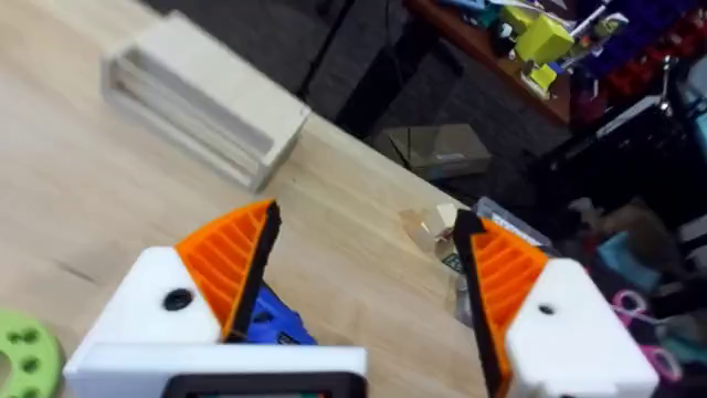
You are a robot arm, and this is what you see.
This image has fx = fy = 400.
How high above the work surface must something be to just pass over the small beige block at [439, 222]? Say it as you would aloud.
Six centimetres.
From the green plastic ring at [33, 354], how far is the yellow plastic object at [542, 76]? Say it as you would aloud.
One hundred thirty-eight centimetres.
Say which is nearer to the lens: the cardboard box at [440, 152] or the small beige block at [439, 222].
The small beige block.
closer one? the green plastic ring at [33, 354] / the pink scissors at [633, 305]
The green plastic ring.
